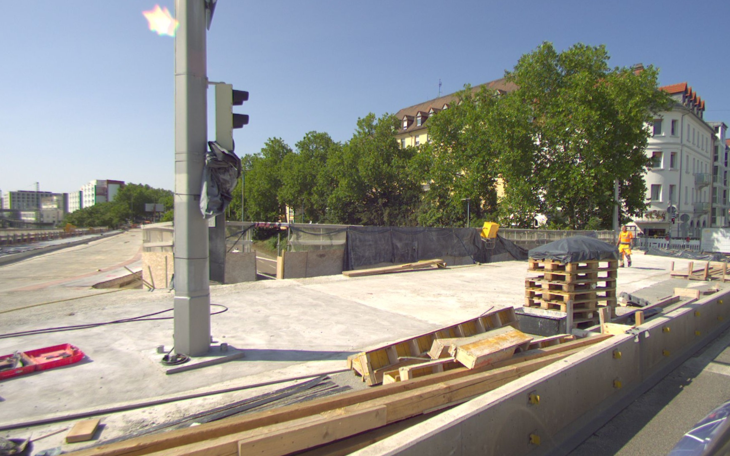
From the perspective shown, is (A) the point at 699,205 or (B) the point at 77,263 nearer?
(B) the point at 77,263

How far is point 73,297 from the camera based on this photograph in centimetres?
861

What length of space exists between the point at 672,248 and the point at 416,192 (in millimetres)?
27030

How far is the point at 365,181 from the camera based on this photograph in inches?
2035

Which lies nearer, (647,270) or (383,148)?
(647,270)

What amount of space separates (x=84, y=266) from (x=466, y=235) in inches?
625

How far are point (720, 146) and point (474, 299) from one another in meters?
70.7

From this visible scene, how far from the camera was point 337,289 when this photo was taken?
9.42m

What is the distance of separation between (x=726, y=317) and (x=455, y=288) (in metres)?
5.17

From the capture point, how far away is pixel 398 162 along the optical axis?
53.0m

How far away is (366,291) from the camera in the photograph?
373 inches

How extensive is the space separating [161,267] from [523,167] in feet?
109

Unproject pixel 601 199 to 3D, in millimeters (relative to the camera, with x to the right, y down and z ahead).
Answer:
(18611, -2195, 33096)

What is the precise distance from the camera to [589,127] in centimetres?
3063

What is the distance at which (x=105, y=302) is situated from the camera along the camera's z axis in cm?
766

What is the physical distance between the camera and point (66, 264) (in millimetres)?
18478

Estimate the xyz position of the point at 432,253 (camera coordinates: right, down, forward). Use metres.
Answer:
(2.61, 0.96, 16.27)

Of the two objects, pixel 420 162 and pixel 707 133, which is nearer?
pixel 420 162

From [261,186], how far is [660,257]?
207ft

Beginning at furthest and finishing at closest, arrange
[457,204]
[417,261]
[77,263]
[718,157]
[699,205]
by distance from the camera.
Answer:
[718,157] > [699,205] > [457,204] > [77,263] > [417,261]

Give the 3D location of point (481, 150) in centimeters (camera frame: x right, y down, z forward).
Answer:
(1181, -756, 4254)

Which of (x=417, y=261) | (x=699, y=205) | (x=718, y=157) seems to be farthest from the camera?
(x=718, y=157)

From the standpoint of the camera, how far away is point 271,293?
28.8 feet
